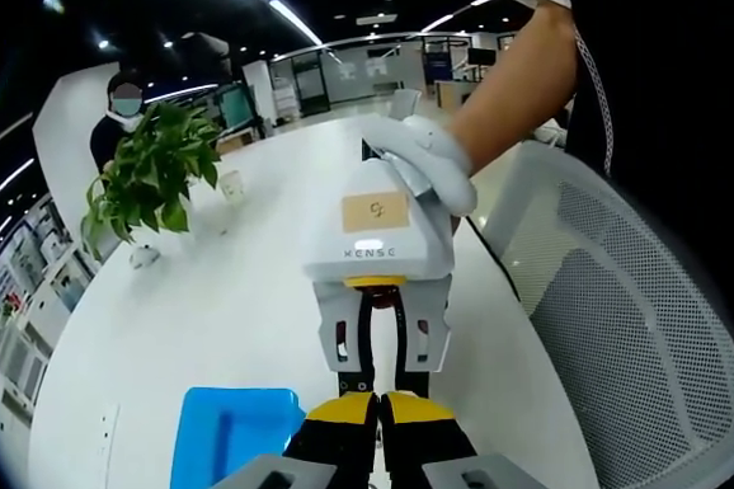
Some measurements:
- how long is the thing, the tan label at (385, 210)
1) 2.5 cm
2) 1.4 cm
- 1
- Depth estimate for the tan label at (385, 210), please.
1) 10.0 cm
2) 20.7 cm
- 1
